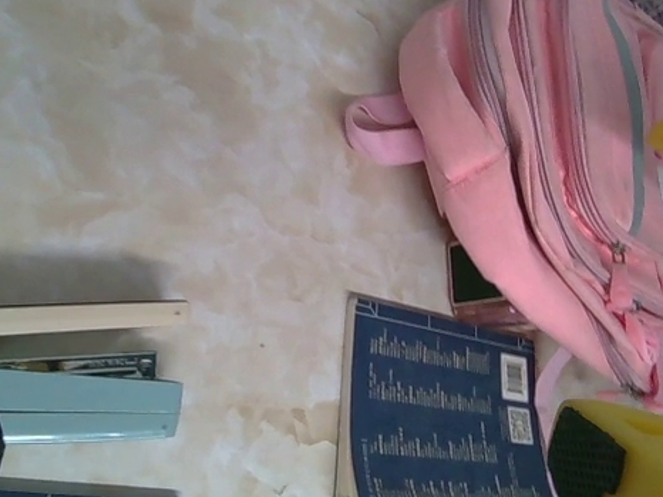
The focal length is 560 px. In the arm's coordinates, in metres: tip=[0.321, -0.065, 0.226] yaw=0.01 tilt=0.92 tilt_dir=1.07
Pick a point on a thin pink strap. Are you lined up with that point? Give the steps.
Thin pink strap: at (382, 130)
Going straight down, the gripper lands at: (47, 406)
Error right in the image ≈ 0.207 m
Error up in the image ≈ 0.190 m
Image right, in the arm's axes = (cos(yaw), sin(yaw)) = (cos(0.01), sin(0.01)) = (1.000, 0.010)
Image up, in the arm's axes = (-sin(yaw), cos(yaw)) = (-0.010, 1.000)
Move = error right * image right + error up * image up = 0.207 * (1.000, 0.010) + 0.190 * (-0.010, 1.000) = (0.205, 0.192) m
Target = tip + move = (0.321, -0.065) + (0.205, 0.192) = (0.526, 0.127) m
Length of the move = sqrt(0.205^2 + 0.192^2) = 0.281 m
Lined up (within 0.02 m)? 0.281 >= 0.02, so no
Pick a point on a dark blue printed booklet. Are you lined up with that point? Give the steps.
Dark blue printed booklet: at (438, 417)
Going straight down, the gripper lands at: (47, 406)
Error right in the image ≈ 0.258 m
Error up in the image ≈ -0.006 m
Image right, in the arm's axes = (cos(yaw), sin(yaw)) = (cos(0.01), sin(0.01)) = (1.000, 0.010)
Image up, in the arm's axes = (-sin(yaw), cos(yaw)) = (-0.010, 1.000)
Move = error right * image right + error up * image up = 0.258 * (1.000, 0.010) + (-0.006) * (-0.010, 1.000) = (0.258, -0.003) m
Target = tip + move = (0.321, -0.065) + (0.258, -0.003) = (0.579, -0.068) m
Length of the move = sqrt(0.258^2 + (-0.003)^2) = 0.258 m
Lined up (within 0.02 m)? 0.258 >= 0.02, so no
